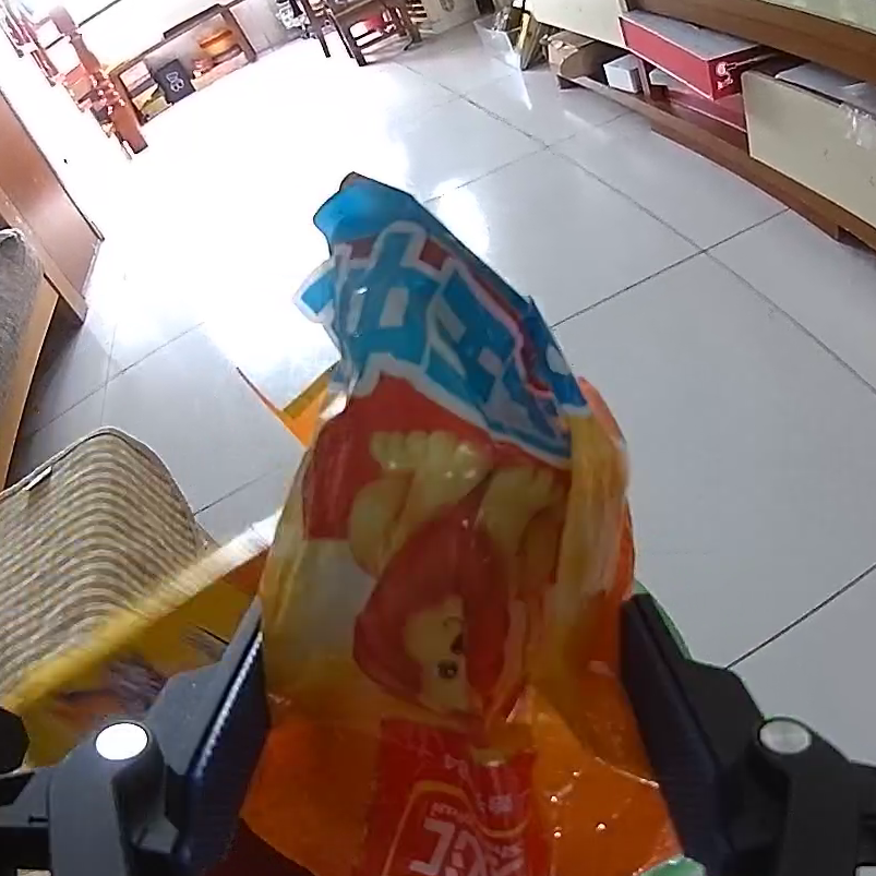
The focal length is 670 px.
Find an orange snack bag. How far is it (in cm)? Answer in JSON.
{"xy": [455, 770], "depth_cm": 9.5}
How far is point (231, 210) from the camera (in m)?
1.909
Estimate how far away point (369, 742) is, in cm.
9.7
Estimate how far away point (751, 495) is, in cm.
73.8
